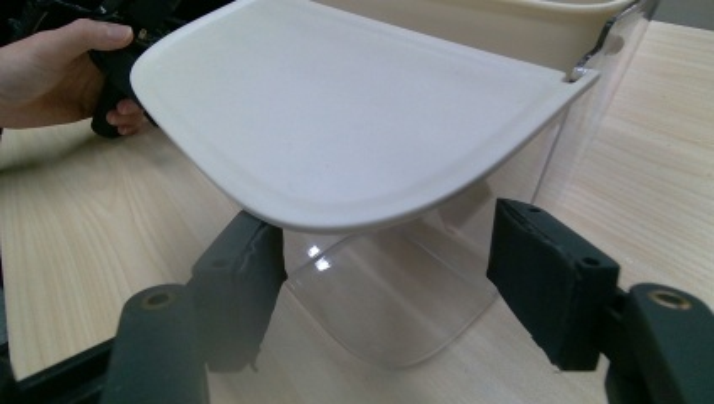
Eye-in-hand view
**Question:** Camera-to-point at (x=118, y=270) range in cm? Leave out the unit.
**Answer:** 23

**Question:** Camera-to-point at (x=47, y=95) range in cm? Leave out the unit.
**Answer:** 29

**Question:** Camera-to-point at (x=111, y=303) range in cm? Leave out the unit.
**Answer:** 21

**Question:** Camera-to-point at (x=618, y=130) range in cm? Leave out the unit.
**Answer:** 27

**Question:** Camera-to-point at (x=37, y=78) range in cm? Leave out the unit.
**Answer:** 26

